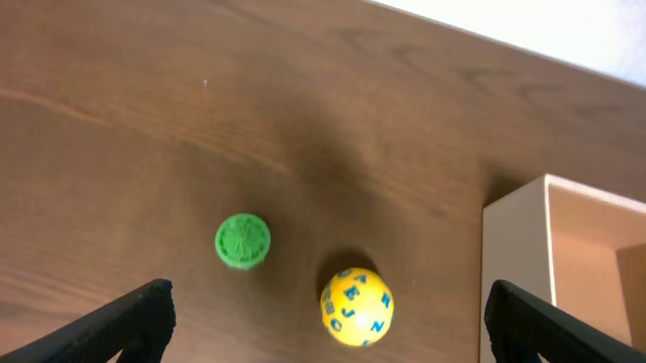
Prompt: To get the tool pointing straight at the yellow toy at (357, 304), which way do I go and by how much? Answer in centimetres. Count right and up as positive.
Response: 2.7, -13.6

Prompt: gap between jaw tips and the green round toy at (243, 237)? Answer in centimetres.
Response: 23.3

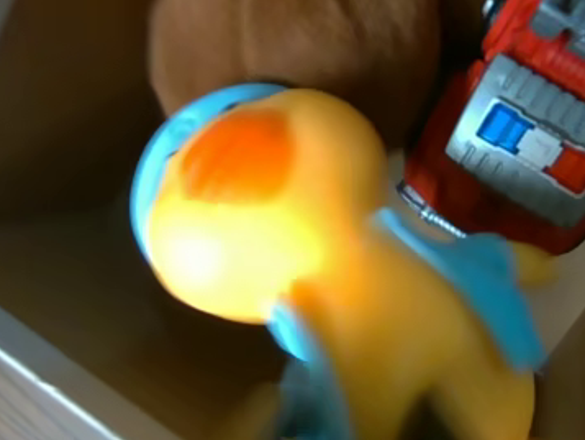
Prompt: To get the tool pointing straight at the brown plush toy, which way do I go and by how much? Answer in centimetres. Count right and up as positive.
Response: -0.9, 6.6

